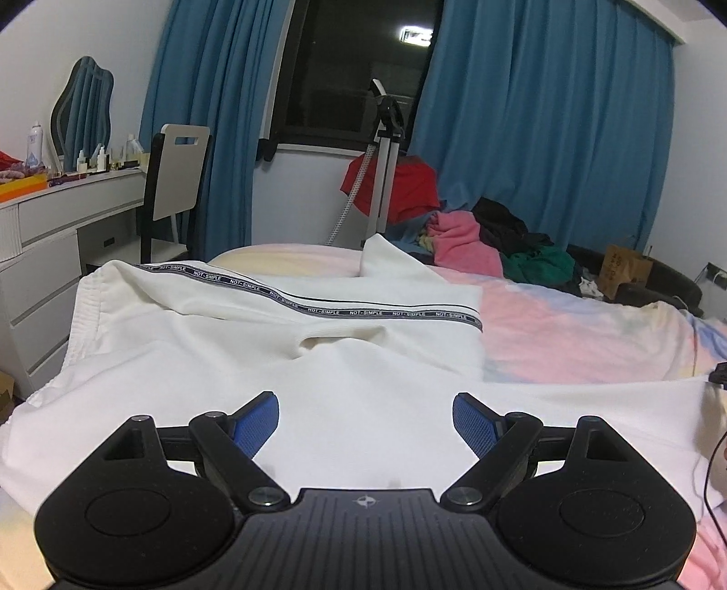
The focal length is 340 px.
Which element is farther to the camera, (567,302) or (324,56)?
(324,56)

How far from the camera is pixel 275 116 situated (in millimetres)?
1649

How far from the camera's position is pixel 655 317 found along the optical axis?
681 mm

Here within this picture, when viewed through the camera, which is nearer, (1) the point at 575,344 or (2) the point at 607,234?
(1) the point at 575,344

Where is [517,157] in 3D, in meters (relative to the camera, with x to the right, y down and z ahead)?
(0.776, -0.813, 1.508)

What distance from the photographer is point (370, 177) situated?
4.457 feet

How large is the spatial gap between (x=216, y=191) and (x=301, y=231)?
0.550 meters

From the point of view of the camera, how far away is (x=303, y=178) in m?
1.718

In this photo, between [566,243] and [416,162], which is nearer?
[416,162]

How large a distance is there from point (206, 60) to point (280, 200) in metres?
1.013

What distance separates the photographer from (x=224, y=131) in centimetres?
152.5

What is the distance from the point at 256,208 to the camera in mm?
1806

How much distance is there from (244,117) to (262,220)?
2.005 ft

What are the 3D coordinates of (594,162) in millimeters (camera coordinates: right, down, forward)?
(1236, -825, 1407)

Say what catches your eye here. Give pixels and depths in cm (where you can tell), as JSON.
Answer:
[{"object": "white trousers", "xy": [318, 363]}, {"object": "bed", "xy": [568, 336], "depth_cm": 52.1}, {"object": "blue curtain", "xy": [545, 114], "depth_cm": 136.1}]

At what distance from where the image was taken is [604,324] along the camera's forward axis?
592 mm

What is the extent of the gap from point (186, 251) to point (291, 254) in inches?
40.69

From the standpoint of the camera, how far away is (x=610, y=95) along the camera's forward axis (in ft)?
3.959
